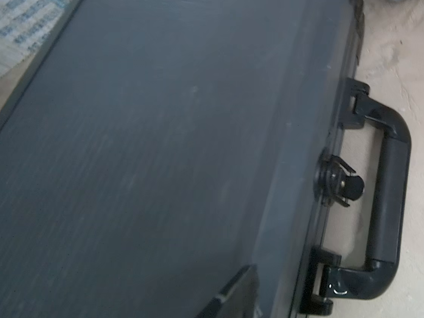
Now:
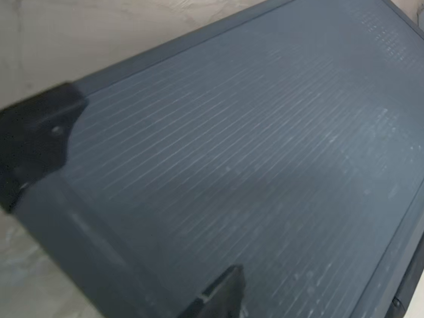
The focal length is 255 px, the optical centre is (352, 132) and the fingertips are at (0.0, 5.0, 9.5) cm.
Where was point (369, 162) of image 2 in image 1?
[185, 183]
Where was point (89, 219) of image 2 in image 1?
out of view
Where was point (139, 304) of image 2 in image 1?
out of view
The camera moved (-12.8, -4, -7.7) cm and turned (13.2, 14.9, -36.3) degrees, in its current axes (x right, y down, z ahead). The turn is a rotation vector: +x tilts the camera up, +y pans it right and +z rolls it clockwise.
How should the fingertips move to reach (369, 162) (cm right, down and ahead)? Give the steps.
In image 1: (185, 183)
Lens distortion: small
Without the rotation = (185, 183) rotated by (-13.2, -14.9, 36.3) degrees = (47, 96)
Parallax in x = 47 − 369 = -322 px
Pixels from centre = 47 − 352 = -305 px
Depth = (focal length × move right − pixels from centre × move ahead) ÷ parallax = (255 × (-12.8) − (-305) × (-7.7)) ÷ (-322) = (-3264 − 2348.5) ÷ (-322) = -5612.5 ÷ (-322) = 17.4 cm
Right of the camera ≈ 1.1 cm
Down from the camera ≈ 1.9 cm
From the fingertips = (right, down, depth) − fingertips = (1.1, 1.9, 17.4) − (0.0, 5.0, 9.5) = (1.1, -3.1, 7.9) cm
Between the fingers? no
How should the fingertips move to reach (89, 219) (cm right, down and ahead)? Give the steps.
In image 1: out of view, so can't triangulate
Depth by eye ≈ 11.0 cm
Right of the camera ≈ -11.4 cm
Down from the camera ≈ 3.6 cm
From the fingertips = (right, down, depth) − fingertips = (-11.4, 3.6, 11.0) − (0.0, 5.0, 9.5) = (-11.4, -1.4, 1.5) cm
Between the fingers? no
